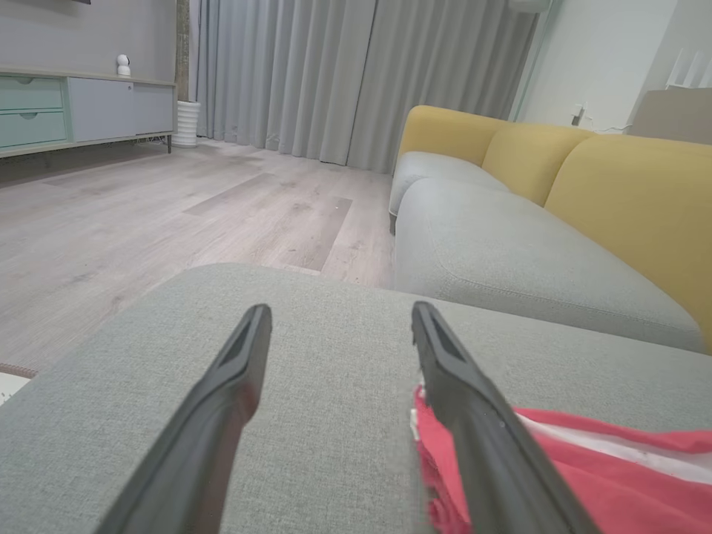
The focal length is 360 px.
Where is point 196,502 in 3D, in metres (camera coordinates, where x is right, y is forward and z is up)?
(-0.025, 0.053, -0.037)

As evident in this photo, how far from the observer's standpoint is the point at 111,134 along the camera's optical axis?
214.1cm

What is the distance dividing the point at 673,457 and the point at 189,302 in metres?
0.447

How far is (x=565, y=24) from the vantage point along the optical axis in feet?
8.861

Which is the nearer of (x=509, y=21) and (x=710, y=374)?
(x=710, y=374)

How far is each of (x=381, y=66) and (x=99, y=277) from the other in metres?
3.330

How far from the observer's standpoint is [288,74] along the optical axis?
3595 millimetres

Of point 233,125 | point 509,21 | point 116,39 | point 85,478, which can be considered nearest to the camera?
point 85,478

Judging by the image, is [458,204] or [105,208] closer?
[458,204]

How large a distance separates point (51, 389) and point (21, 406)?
0.021 meters

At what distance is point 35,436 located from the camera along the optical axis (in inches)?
8.69

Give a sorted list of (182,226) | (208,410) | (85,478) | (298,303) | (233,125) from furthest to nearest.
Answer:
(233,125) → (182,226) → (298,303) → (85,478) → (208,410)

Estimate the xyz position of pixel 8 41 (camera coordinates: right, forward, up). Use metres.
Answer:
(-1.805, 1.740, 1.184)

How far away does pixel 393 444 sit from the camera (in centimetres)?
25.5

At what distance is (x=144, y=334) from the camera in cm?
33.0

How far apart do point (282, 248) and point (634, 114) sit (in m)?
1.715

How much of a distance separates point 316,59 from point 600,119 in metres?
2.610

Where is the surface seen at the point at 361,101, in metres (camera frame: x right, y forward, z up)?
(0.052, 3.668, 1.650)

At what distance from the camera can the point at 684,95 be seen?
141.3cm

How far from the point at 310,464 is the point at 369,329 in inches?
6.89

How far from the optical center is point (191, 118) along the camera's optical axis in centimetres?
311.0

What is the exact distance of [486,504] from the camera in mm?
60
